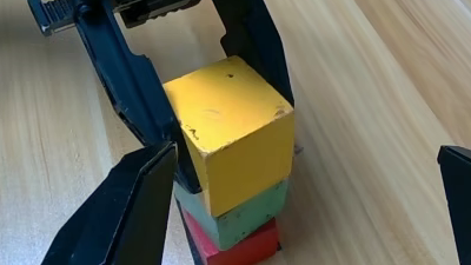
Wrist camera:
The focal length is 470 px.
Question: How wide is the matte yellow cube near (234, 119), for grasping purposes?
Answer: About 4.3 cm.

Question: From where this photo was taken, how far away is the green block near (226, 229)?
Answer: About 21.1 cm.

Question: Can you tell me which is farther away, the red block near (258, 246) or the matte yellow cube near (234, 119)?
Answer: The red block.

